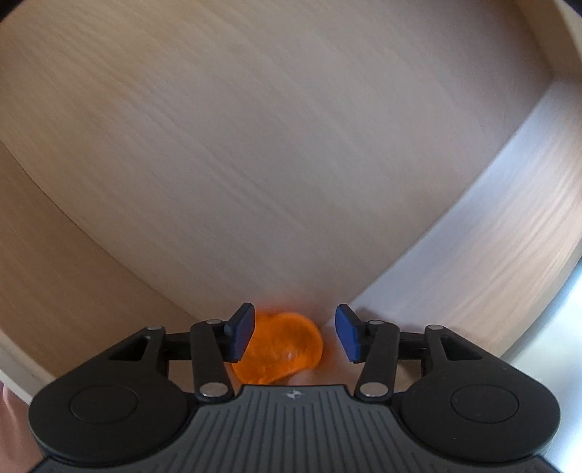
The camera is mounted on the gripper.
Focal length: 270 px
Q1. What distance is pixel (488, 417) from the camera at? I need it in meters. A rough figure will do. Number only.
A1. 0.04

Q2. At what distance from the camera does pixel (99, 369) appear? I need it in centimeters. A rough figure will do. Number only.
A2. 5

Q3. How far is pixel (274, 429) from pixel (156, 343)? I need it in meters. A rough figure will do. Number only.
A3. 0.05

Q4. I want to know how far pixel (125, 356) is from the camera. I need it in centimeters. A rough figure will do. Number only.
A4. 7

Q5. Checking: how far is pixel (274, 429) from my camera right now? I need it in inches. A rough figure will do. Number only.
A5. 2

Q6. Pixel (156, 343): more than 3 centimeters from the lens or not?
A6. Yes.

